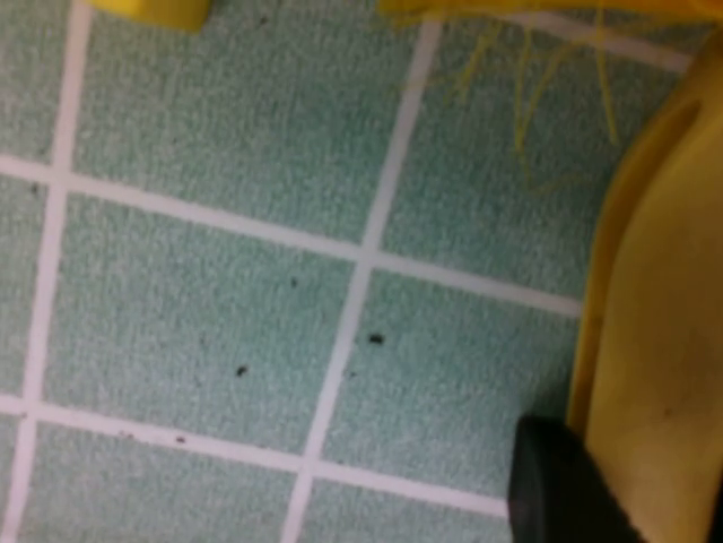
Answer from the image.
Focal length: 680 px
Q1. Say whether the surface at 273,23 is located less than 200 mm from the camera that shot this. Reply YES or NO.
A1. YES.

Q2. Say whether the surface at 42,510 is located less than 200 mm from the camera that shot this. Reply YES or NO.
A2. YES.

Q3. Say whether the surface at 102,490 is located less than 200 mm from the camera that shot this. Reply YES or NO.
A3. YES.

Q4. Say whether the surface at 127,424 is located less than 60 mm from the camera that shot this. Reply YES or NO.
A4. NO.

